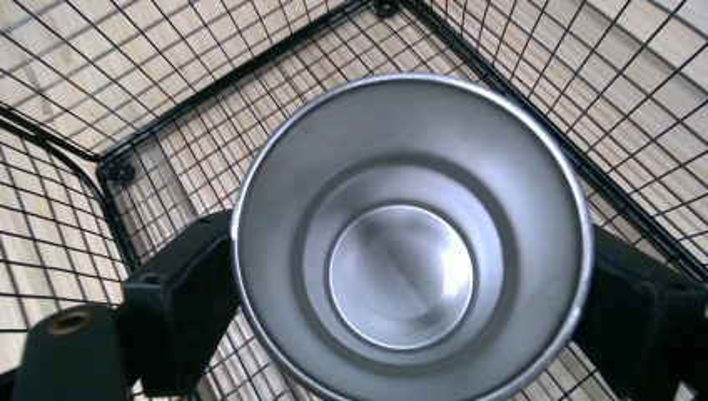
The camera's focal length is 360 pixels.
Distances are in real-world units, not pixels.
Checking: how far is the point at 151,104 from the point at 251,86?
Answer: 0.06 m
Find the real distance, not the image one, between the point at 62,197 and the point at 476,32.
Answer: 0.25 m
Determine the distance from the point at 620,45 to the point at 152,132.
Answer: 0.26 m
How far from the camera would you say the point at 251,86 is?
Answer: 0.21 m
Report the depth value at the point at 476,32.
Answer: 0.20 m
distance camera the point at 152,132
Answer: 0.20 m
